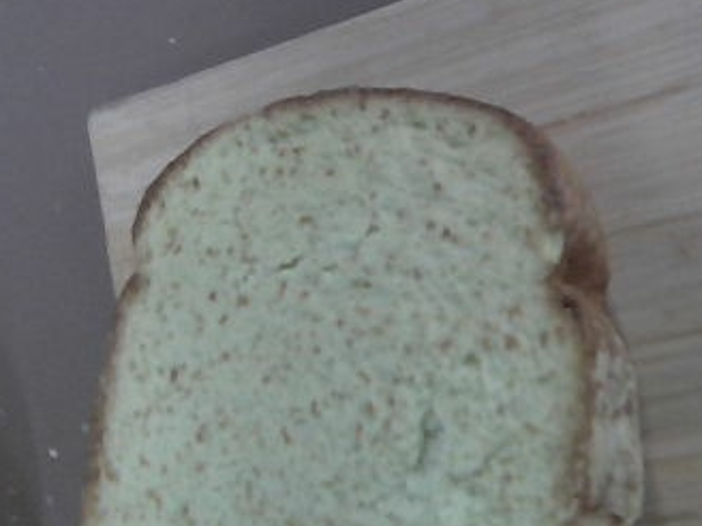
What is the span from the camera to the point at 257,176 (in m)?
0.170

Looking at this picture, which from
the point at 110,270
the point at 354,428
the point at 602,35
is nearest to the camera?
the point at 354,428

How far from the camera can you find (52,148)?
29.1 cm

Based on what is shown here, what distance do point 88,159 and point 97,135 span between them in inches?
1.00

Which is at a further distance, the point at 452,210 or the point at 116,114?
the point at 116,114

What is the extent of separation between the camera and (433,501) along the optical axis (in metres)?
0.143

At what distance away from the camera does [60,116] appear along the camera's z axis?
0.291m

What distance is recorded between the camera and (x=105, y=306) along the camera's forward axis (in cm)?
28.2

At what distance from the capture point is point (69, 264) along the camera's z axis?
28.7 centimetres

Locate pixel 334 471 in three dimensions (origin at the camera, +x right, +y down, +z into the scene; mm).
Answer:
(-2, 31, 151)

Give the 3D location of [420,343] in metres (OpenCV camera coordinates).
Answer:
(0.010, 0.012, 0.149)

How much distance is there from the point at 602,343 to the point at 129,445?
0.082 meters

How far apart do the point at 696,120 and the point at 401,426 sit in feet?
0.323

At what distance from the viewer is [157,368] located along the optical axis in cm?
17.2

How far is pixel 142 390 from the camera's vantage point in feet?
0.568

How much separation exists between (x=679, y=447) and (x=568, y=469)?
0.249 feet

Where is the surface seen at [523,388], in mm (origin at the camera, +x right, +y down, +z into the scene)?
(24, 18, 140)

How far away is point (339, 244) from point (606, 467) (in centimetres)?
5.3

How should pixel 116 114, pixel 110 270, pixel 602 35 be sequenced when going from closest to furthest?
pixel 602 35 → pixel 116 114 → pixel 110 270

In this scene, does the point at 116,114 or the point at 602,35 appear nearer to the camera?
the point at 602,35

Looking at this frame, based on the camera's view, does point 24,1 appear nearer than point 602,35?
No

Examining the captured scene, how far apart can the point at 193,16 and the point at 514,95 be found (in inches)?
4.03

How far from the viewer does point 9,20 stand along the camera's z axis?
0.987 feet
